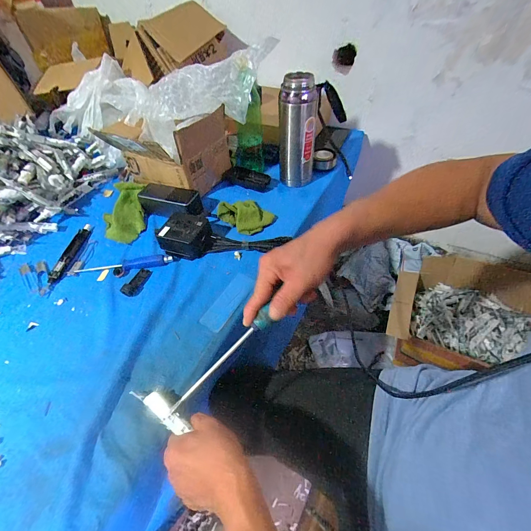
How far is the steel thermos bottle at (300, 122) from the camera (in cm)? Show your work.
Edges: (298, 71), (298, 187)
Actual span across the line of sight ≈ 25.5 cm
Span in pixels = 187 − 71 = 116 px
Focal length ≈ 280 px
Depth = focal length × actual span ÷ span in pixels = 280 × 25.5 ÷ 116 = 61.6 cm
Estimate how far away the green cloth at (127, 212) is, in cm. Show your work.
Edges: (124, 181), (124, 243)
Actual span across the line of sight ≈ 13.6 cm
Span in pixels = 243 − 181 = 62 px
Depth = focal length × actual span ÷ span in pixels = 280 × 13.6 ÷ 62 = 61.4 cm
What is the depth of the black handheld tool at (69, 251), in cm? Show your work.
Edges: (90, 225), (50, 284)
Actual span across the line of sight ≈ 14.2 cm
Span in pixels = √((90 − 50)² + (284 − 225)²) = 71 px
Depth = focal length × actual span ÷ span in pixels = 280 × 14.2 ÷ 71 = 56.0 cm
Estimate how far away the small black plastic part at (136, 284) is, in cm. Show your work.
Edges: (124, 295), (151, 271)
Actual span across the line of sight ≈ 6.3 cm
Span in pixels = √((151 − 124)² + (295 − 271)²) = 36 px
Depth = focal length × actual span ÷ span in pixels = 280 × 6.3 ÷ 36 = 49.0 cm
